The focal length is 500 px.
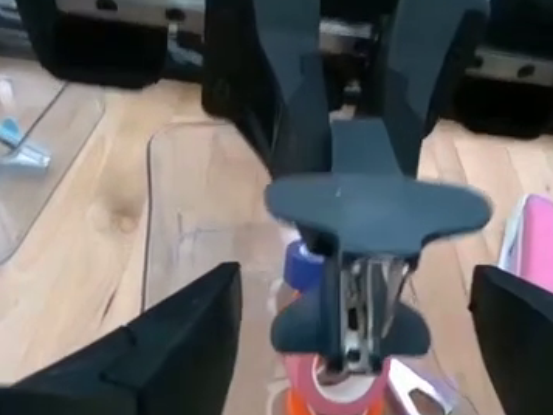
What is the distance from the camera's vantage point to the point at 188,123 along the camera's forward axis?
0.530 metres

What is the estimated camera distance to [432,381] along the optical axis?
34.8cm

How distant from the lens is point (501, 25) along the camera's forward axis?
0.151 meters

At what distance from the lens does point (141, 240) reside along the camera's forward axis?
0.424 m

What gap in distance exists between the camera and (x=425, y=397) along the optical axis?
0.336 meters

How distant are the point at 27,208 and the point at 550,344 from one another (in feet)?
1.433

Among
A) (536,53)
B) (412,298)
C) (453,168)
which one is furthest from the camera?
(453,168)

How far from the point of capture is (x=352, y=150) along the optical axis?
0.396 ft

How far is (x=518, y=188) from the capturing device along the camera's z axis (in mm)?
521

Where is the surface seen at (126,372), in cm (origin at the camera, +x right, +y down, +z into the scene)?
(-1.8, 2.0, 6.2)

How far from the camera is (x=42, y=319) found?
369mm

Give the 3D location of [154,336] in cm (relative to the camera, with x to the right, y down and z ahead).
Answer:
(-1.7, 1.8, 7.2)

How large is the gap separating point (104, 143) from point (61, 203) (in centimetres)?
8.2

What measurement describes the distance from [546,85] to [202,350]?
15.9 centimetres

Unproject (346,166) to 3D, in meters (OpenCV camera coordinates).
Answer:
(0.017, -0.010, 0.119)

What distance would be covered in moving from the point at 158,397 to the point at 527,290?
0.212 ft

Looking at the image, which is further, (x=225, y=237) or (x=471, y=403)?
(x=225, y=237)

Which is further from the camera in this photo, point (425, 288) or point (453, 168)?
point (453, 168)

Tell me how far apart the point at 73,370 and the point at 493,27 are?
14.9 centimetres

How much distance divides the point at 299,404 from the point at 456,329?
15.5cm

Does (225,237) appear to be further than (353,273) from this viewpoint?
Yes

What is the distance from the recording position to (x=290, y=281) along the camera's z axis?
37.1 centimetres

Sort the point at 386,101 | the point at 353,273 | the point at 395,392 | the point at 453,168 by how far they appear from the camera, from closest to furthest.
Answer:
the point at 353,273 < the point at 386,101 < the point at 395,392 < the point at 453,168
